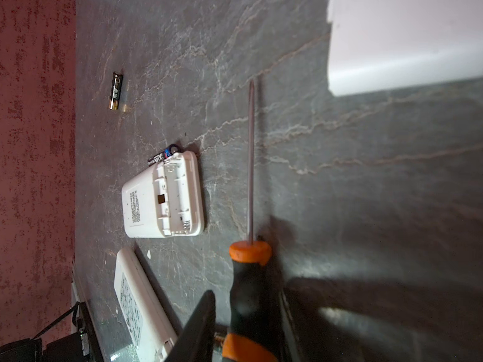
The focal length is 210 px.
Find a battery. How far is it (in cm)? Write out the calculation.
Position in the image: (116, 81)
Opposite edges: (112, 109), (118, 73)
Span in pixels = sqrt((118 - 112)**2 + (109 - 73)**2) = 36 px
Real span ~ 4.3 cm
Depth = focal length * real span / span in pixels = 210 * 4.3 / 36 = 25.1 cm
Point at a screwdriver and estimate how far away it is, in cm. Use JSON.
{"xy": [248, 357], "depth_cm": 8.5}
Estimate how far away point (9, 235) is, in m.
0.540
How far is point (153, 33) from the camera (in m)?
0.196
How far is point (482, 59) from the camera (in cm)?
5.1
